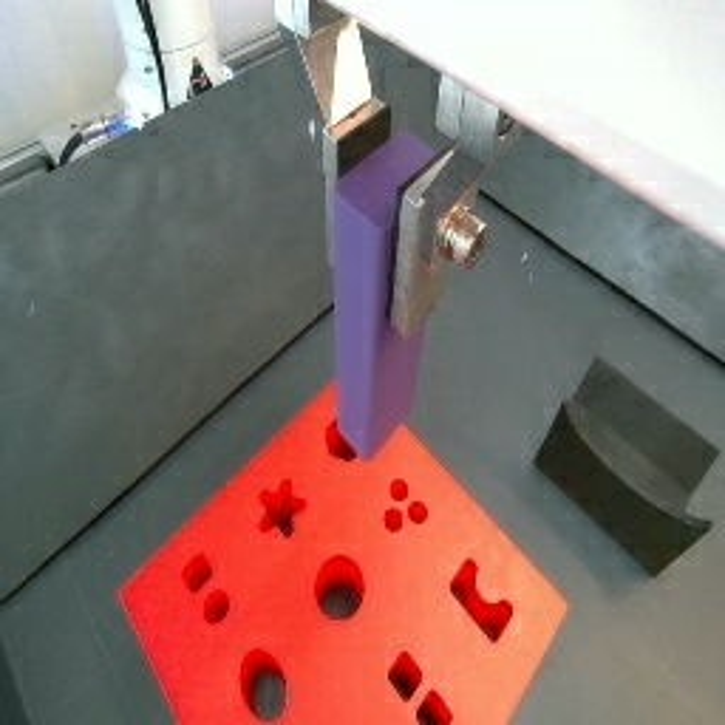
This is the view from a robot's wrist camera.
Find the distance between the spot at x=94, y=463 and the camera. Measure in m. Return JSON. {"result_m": 0.385}
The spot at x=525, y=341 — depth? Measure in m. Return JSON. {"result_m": 0.499}
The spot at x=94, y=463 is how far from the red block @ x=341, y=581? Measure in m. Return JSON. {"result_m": 0.229}
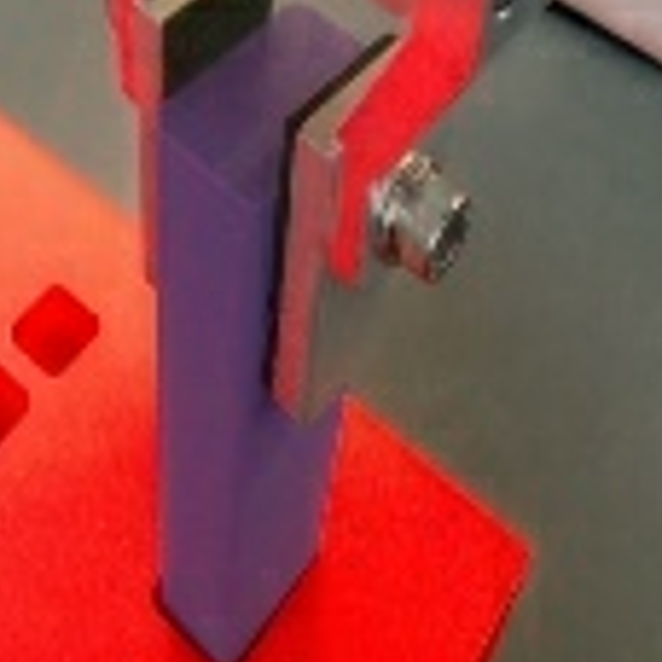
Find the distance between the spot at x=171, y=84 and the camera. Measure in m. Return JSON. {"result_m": 0.128}
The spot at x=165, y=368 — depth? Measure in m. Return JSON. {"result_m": 0.149}
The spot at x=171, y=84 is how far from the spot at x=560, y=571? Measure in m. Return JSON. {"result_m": 0.179}
